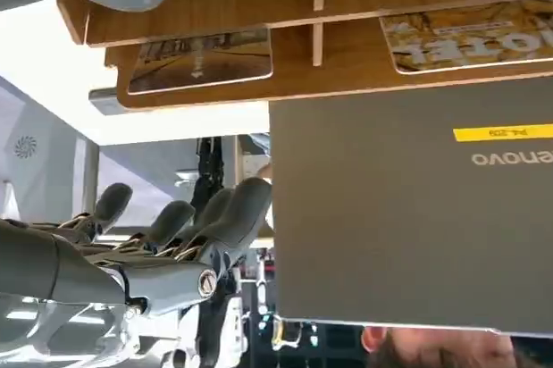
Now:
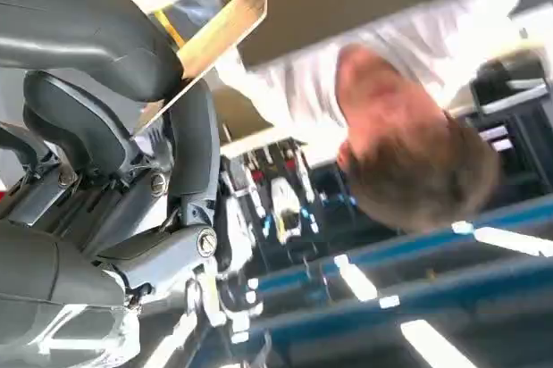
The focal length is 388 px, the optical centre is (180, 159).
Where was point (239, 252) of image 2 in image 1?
[227, 356]
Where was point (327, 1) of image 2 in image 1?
[385, 266]
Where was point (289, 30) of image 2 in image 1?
[335, 284]
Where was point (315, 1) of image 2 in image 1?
[372, 260]
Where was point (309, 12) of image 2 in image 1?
[363, 271]
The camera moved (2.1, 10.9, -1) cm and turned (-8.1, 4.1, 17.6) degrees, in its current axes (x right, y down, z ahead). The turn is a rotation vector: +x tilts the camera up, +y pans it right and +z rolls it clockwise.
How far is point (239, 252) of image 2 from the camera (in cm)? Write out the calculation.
Match in image 1: (227, 356)
Lens distortion: small
With the camera's turn undone = (227, 356) rotated by (8.1, -4.1, -17.6) degrees = (243, 273)
Parallax in y = 273 - 252 = 21 px
Pixels from centre = 273 - 159 = 114 px
Depth = (focal length * move down - pixels from centre * move ahead) / parallax = (388 * 10.9 - 114 * (-1)) / 21 = (4229.2 - (-114)) / 21 = 4343.2 / 21 = 206.8 cm
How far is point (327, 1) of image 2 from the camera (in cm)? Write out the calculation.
Match in image 1: (385, 266)
Lens distortion: small
With the camera's turn undone = (385, 266) rotated by (8.1, -4.1, -17.6) degrees = (361, 148)
Parallax in y = 148 - 1 = 147 px
Pixels from centre = 148 - 159 = -11 px
Depth = (focal length * move down - pixels from centre * move ahead) / parallax = (388 * 10.9 - (-11) * (-1)) / 147 = (4229.2 - 11) / 147 = 4218.2 / 147 = 28.7 cm
